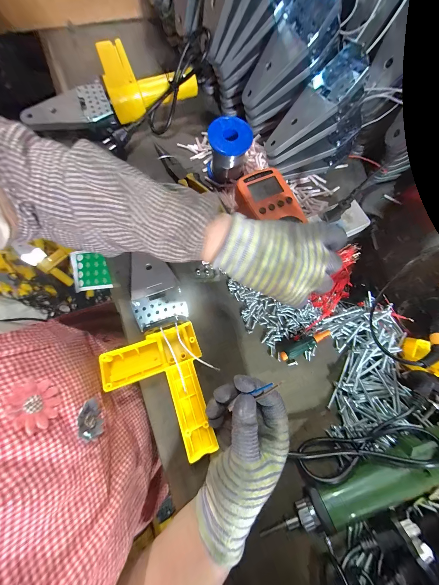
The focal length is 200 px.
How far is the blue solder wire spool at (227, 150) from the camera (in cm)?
29.7
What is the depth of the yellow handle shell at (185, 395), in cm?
23.8
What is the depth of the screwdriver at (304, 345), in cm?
27.3
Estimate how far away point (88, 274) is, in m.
0.286
